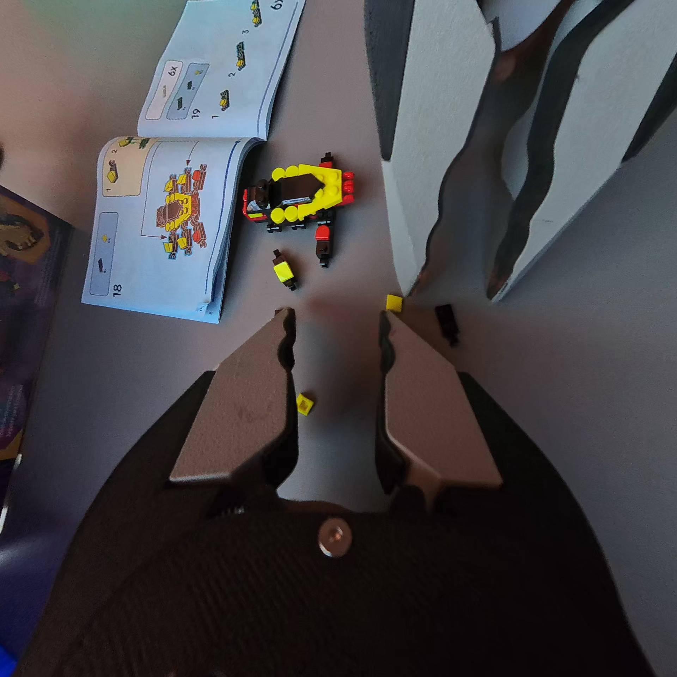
### What's the depth of point (108, 139) in this frame? I need it in inches.
8.6 inches

### Please tell me whether point (485, 340) or point (362, 207) is farther from the camera.
point (362, 207)

### In the actual world, point (11, 519) is how far from point (362, 207)? I need it in inches.
10.9 inches

